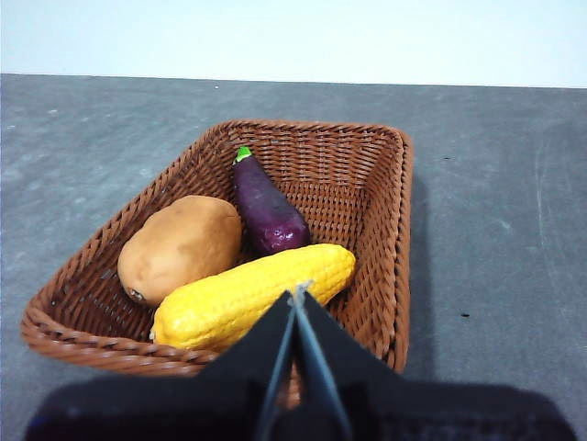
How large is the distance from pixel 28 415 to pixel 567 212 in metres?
0.434

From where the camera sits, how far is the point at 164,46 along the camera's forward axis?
2.413ft

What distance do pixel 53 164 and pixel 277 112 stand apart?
0.297 m

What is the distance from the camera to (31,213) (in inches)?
15.66

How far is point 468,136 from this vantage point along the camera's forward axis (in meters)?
0.515

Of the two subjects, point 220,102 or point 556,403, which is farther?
point 220,102

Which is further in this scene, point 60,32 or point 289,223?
point 60,32

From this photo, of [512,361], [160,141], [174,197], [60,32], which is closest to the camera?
[512,361]

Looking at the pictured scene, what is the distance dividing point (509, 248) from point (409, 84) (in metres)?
0.428

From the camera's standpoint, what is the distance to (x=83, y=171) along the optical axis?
468 millimetres

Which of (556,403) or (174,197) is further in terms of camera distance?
(174,197)

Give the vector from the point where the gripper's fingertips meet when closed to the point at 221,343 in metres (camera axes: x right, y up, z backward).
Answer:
(-0.042, -0.040, -0.086)

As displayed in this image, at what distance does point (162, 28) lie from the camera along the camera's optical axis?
71.8cm

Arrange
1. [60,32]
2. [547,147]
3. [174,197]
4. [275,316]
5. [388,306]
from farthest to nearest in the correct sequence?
1. [60,32]
2. [547,147]
3. [174,197]
4. [388,306]
5. [275,316]

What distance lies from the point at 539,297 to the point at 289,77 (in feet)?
1.833

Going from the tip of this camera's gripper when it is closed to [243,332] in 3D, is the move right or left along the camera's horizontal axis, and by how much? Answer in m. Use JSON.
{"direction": "left", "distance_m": 0.031}

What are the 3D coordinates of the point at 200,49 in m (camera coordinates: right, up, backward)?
(-0.175, 0.297, -0.726)

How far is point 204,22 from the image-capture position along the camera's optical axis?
70.0 centimetres

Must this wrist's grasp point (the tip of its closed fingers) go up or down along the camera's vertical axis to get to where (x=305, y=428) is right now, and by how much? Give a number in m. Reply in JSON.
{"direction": "down", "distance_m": 0.025}

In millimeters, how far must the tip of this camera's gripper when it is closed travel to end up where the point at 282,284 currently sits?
107

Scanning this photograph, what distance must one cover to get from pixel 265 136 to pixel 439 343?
246 mm

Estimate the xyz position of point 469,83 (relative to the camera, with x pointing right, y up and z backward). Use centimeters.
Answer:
(27.1, 21.9, -67.0)

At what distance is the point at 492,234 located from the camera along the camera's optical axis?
35.3 cm

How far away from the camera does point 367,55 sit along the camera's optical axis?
2.225 ft

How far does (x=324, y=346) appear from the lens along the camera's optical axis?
0.091 m

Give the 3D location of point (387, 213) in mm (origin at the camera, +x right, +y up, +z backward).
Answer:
(59, 4, -279)

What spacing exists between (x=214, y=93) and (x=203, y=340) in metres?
0.558
